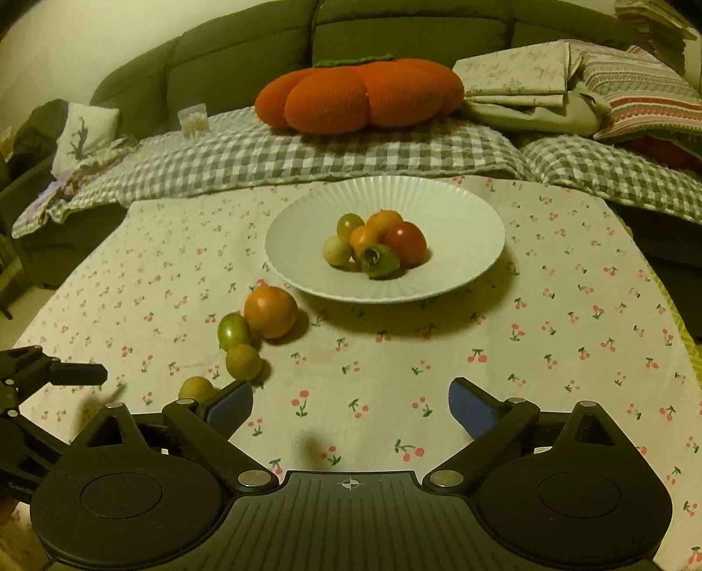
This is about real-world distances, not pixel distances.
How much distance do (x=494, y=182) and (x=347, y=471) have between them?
37.0 centimetres

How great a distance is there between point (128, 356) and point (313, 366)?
185mm

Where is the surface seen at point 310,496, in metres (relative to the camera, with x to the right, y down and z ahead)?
(-0.008, 0.036, 0.053)

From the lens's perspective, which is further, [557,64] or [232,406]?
[557,64]

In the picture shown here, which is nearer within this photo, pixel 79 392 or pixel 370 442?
pixel 370 442

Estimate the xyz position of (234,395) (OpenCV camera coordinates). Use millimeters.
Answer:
(-42, 32, 108)

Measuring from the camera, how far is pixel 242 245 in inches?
13.78

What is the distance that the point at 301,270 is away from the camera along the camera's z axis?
0.25 metres

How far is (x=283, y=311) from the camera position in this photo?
23.3cm

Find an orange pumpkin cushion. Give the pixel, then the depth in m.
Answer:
(360, 95), 0.390 m

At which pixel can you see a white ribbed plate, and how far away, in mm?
[439,207], 319 mm

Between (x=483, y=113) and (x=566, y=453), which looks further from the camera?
(x=483, y=113)

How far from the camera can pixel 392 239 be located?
0.890ft

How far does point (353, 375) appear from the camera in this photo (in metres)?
0.21

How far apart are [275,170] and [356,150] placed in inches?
4.90

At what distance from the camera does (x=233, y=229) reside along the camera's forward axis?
37.7 centimetres

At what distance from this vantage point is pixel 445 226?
30.3cm

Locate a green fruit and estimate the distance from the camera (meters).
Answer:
(234, 330), 0.231 meters

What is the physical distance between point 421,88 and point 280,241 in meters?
0.32

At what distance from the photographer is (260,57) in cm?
78.3
